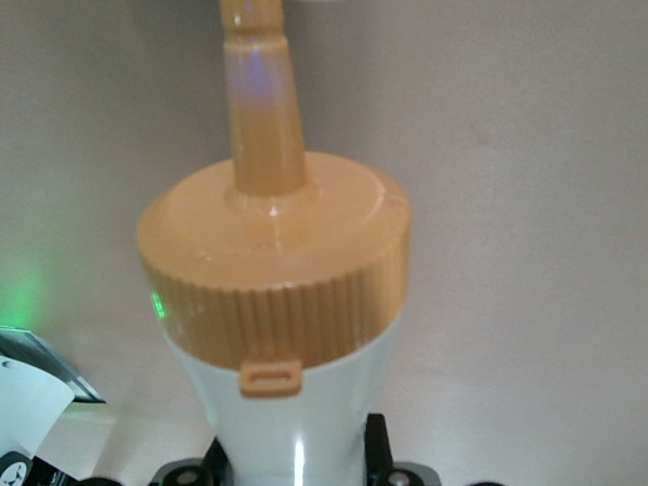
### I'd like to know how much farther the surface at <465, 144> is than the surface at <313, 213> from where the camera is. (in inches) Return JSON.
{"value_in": 6.7}

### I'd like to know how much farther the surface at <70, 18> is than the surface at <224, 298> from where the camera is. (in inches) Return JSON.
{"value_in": 6.2}

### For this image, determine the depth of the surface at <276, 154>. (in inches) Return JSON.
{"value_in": 3.5}

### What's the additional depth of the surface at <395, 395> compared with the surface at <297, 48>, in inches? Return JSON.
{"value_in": 11.2}

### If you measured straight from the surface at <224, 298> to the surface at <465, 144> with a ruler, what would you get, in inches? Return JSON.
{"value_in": 8.4}

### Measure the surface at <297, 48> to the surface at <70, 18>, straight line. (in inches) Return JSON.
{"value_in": 4.3}

